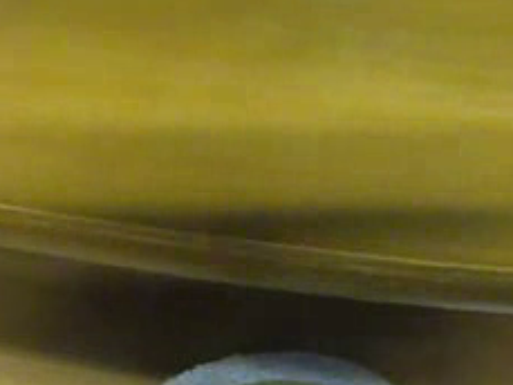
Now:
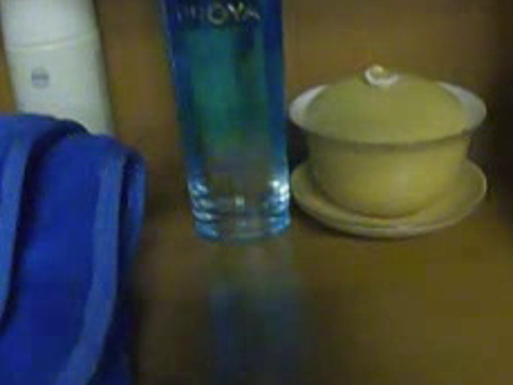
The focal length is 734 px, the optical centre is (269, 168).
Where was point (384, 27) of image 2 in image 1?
out of view
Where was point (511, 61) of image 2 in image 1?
out of view
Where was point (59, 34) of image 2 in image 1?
out of view
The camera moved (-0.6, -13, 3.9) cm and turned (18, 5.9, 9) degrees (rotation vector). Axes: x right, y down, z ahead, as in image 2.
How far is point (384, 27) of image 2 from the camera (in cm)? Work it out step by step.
In image 1: out of view, so can't triangulate
Depth ≈ 38.1 cm
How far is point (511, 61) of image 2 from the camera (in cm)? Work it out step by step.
In image 1: out of view, so can't triangulate
Depth ≈ 39.0 cm
